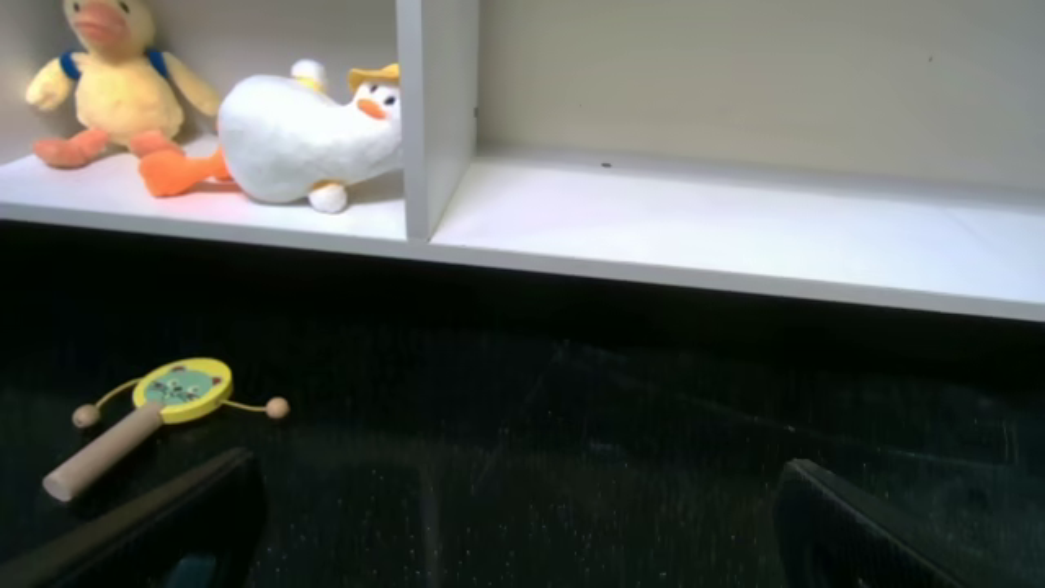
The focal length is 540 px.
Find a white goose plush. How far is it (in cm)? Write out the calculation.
Location: (306, 146)
Endpoints: (270, 202), (272, 78)
Size in the image = √((272 − 270)² + (202 − 78)²) = 124 px
True size ≈ 7.5 cm
Depth = focal length × true size ÷ size in the image = 540 × 7.5 ÷ 124 = 32.7 cm
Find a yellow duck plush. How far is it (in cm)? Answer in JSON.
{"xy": [121, 74], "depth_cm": 37.7}
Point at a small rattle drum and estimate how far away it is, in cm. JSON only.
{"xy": [183, 391], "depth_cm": 30.5}
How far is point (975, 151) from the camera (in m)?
0.436
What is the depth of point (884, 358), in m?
0.393
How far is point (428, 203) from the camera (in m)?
0.306
